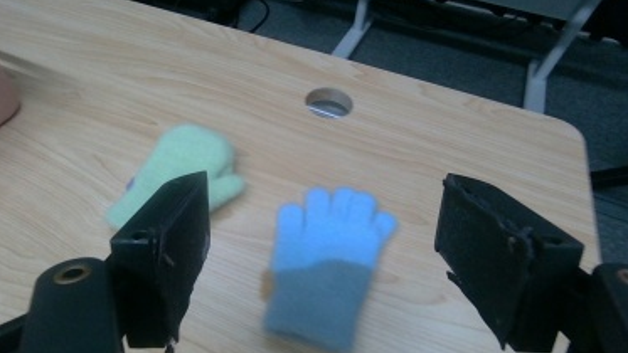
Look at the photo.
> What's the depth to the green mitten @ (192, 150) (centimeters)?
29.9 cm
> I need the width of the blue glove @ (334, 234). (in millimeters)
71 mm
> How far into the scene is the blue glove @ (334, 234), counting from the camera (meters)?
0.269 m
